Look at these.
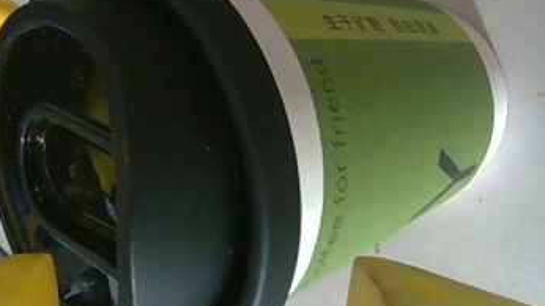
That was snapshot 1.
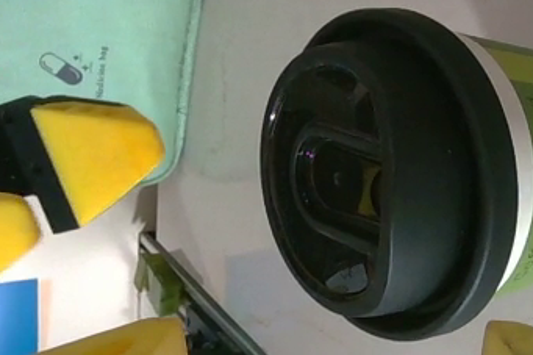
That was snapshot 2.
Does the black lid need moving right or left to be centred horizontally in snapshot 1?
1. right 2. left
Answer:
1
